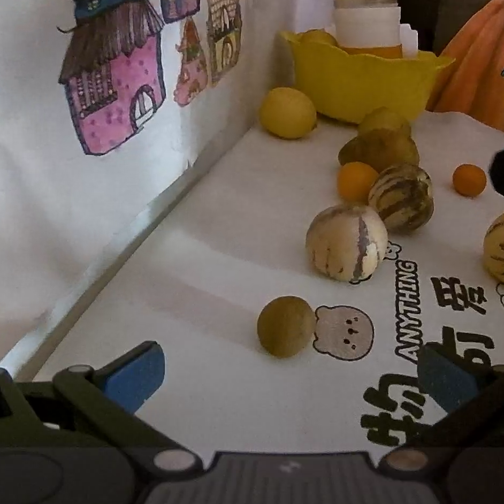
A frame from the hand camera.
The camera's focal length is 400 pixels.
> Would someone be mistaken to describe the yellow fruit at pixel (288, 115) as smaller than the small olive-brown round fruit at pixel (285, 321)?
yes
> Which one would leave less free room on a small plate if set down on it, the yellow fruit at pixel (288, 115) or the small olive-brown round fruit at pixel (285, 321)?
the yellow fruit
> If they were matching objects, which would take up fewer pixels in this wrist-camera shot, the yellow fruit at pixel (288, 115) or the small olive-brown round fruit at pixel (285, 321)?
the yellow fruit
